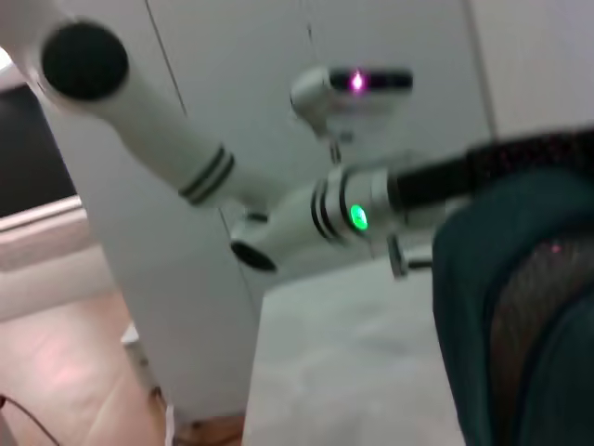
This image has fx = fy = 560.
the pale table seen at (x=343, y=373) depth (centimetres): 52
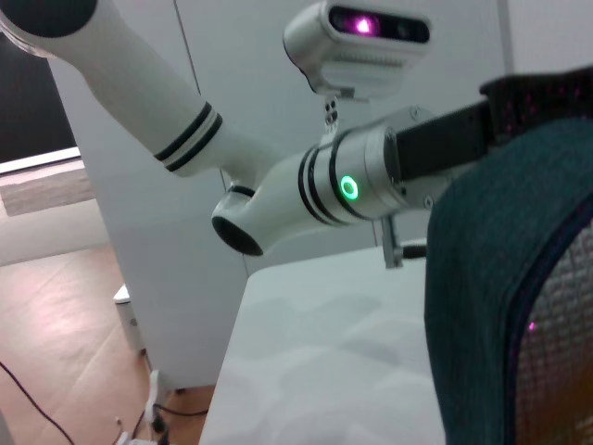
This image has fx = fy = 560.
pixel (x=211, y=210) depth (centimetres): 156
